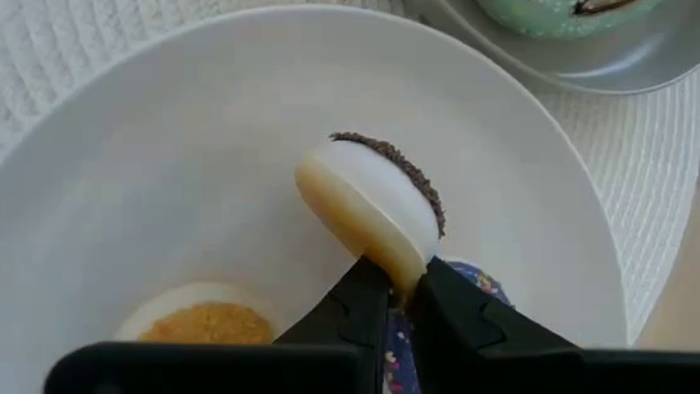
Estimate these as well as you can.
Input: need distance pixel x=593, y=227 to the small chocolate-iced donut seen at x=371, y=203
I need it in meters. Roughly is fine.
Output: 0.09
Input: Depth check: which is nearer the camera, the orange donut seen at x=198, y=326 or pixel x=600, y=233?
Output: orange donut seen at x=198, y=326
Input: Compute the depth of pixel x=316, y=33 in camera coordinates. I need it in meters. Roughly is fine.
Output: 0.11
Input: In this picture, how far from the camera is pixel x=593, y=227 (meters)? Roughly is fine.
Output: 0.14
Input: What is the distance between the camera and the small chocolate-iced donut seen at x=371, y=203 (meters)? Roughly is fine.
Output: 0.09
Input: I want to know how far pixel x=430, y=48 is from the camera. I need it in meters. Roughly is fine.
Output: 0.12
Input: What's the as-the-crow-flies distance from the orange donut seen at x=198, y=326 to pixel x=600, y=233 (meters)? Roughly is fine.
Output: 0.13
